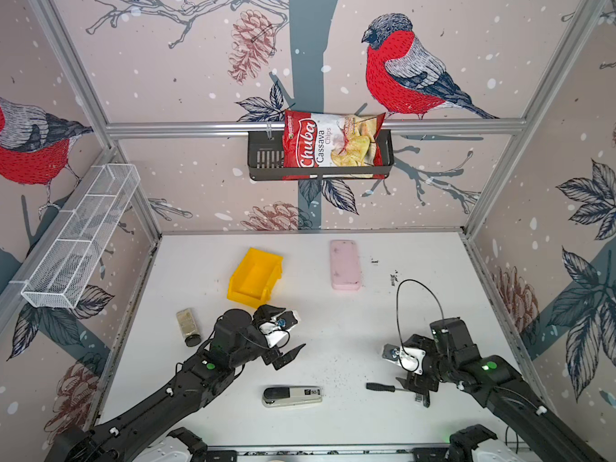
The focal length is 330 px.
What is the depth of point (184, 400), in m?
0.535
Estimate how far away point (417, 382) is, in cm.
71.5
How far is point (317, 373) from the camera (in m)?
0.892
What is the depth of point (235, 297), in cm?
101.5
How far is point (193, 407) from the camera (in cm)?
56.1
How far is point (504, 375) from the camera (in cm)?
56.0
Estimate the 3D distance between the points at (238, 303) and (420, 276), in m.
0.606
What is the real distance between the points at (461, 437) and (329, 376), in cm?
33.0
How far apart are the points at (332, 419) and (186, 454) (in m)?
0.372
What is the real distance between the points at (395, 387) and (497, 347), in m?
0.342
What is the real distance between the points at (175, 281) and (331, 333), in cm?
53.8
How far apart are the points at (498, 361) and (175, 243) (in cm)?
106.9
